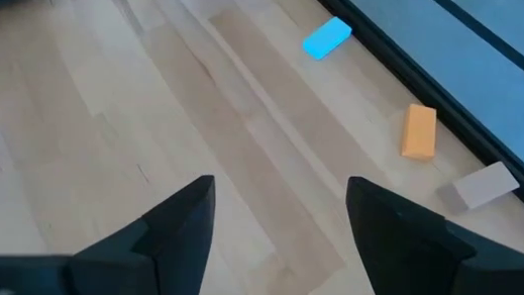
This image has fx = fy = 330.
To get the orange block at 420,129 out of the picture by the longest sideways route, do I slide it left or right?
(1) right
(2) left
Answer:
2
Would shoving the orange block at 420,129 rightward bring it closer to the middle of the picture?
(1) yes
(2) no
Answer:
2
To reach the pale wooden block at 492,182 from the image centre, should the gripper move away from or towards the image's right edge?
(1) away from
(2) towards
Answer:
2
